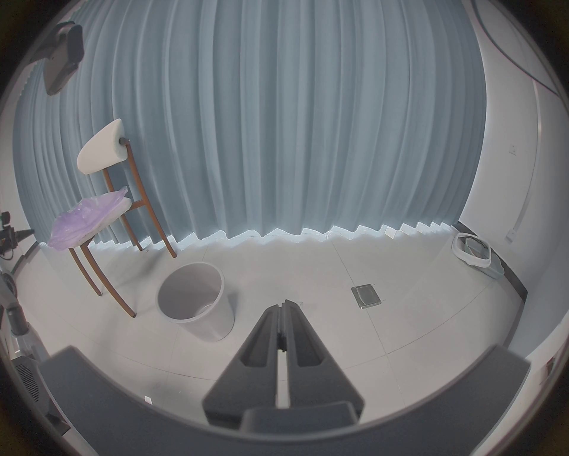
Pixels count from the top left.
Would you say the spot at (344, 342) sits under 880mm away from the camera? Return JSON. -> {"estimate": true}
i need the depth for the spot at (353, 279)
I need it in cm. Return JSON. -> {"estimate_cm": 70.0}
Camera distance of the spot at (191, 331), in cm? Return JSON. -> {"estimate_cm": 36.8}
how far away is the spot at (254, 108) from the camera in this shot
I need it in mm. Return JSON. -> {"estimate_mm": 569}
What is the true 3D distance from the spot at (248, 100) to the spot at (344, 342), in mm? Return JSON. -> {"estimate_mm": 1089}
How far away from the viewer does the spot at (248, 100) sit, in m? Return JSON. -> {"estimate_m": 0.581}
